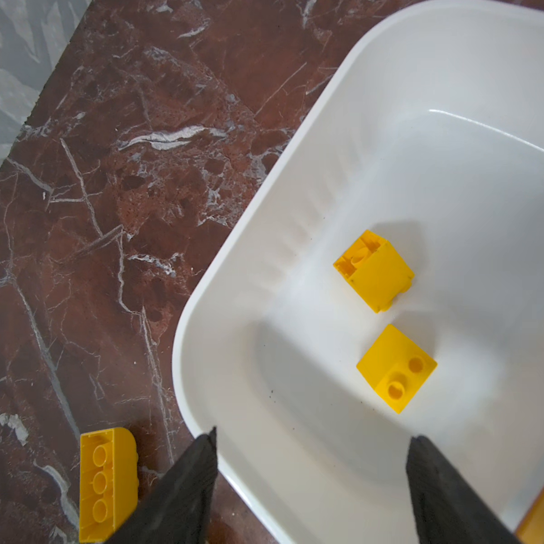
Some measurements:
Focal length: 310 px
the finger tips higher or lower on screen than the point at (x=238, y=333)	lower
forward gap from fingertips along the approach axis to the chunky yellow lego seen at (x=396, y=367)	6 cm
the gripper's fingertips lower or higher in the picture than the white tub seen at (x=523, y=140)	lower
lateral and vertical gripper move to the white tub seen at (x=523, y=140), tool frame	right by 13 cm, up by 7 cm
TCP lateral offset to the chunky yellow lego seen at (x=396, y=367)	right by 5 cm
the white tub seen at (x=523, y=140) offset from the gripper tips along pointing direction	14 cm
